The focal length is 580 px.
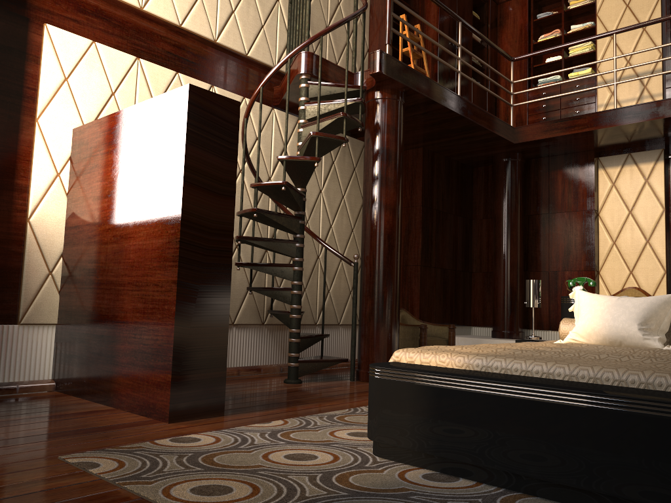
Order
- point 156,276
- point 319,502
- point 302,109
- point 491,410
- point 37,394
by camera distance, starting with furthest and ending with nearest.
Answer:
point 302,109, point 37,394, point 156,276, point 491,410, point 319,502

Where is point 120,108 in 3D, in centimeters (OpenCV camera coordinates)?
(-139, -93, 376)

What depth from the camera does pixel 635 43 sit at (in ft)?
18.9

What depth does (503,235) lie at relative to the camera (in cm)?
600

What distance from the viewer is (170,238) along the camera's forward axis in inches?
106

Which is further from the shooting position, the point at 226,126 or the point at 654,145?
the point at 654,145

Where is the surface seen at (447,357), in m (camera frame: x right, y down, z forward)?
(0.42, 0.40, 2.18)

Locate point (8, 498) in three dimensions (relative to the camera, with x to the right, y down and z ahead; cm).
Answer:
(-87, 66, 155)

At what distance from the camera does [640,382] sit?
5.69 ft

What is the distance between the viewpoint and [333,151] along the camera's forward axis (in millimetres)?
5285

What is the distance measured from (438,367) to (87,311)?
2007 mm

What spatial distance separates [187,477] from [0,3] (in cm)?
302

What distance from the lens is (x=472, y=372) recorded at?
6.53 ft

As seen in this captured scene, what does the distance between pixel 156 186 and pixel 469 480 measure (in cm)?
192

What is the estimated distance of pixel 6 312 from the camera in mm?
3231

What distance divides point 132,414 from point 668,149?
535 centimetres

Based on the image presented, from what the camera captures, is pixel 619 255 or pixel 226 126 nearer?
pixel 226 126

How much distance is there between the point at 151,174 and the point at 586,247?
4518 mm

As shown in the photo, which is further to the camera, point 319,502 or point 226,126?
point 226,126

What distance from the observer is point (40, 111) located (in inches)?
133

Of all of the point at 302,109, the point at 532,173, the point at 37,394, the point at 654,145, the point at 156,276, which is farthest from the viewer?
the point at 532,173

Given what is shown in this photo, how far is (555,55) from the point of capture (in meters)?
6.69

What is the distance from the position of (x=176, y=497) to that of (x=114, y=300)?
5.33ft
